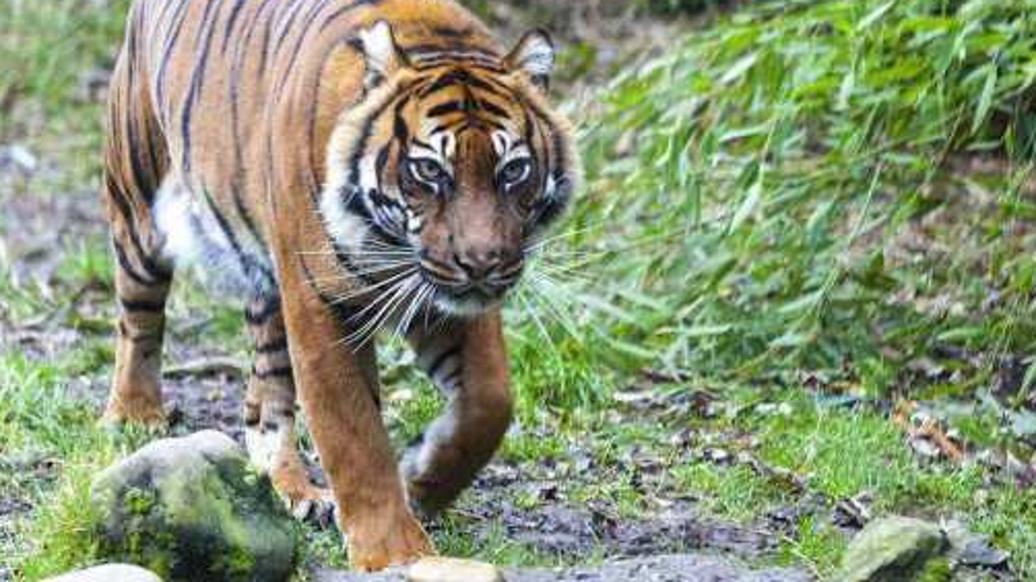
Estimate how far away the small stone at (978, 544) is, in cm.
914.8
